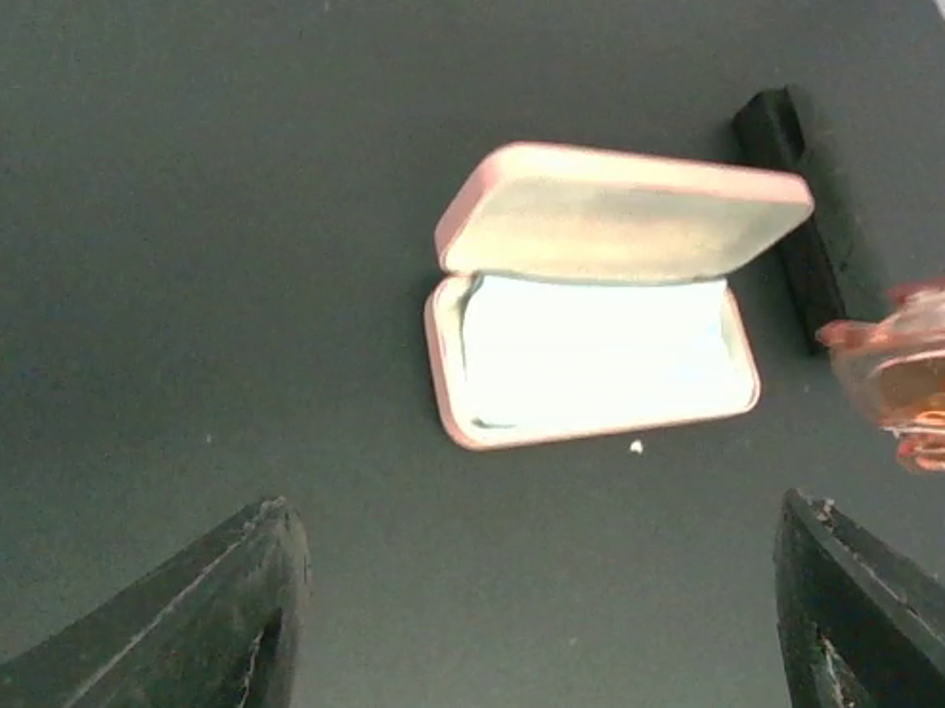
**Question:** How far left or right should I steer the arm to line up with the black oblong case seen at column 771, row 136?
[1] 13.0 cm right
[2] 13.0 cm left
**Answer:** 1

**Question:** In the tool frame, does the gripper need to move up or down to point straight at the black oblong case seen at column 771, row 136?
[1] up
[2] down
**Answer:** 2

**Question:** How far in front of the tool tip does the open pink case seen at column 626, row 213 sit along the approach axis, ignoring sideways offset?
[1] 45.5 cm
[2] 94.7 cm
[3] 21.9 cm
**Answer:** 3

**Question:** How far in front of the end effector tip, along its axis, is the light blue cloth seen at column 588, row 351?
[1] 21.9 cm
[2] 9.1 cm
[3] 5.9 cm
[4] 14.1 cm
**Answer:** 1

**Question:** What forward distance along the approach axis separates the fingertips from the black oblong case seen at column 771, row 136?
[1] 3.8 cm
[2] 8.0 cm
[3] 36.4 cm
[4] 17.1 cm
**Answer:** 3

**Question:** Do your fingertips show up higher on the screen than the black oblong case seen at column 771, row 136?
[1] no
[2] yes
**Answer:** 1

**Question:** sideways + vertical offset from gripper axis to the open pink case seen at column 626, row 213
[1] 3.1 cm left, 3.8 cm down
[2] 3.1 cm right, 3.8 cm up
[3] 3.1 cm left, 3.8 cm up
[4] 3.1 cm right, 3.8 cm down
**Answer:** 4

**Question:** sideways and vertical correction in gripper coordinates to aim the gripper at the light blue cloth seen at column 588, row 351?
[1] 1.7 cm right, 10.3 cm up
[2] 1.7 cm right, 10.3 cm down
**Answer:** 2

